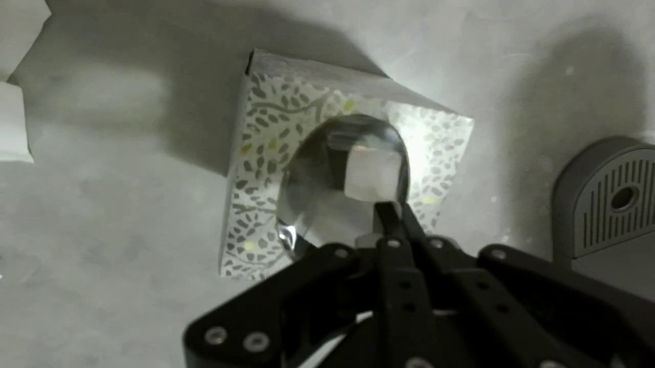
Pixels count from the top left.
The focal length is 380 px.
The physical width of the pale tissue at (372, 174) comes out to 25 millimeters.
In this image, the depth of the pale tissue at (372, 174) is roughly 169 millimeters.
